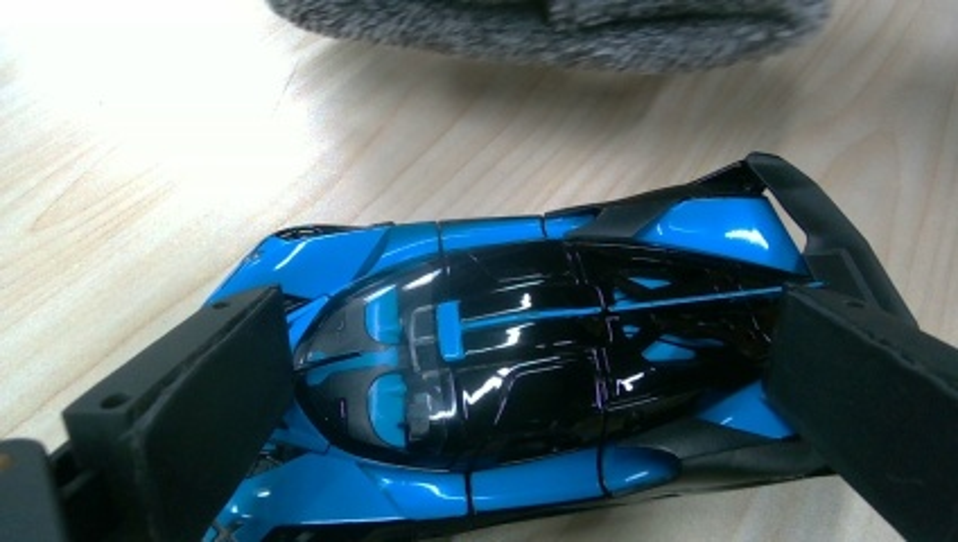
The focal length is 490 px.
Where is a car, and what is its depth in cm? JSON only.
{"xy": [529, 351], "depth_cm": 8.7}
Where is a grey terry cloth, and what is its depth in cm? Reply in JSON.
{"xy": [649, 37], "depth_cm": 13.4}
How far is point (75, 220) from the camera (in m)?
0.138
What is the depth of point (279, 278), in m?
0.105
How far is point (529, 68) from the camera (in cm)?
17.4
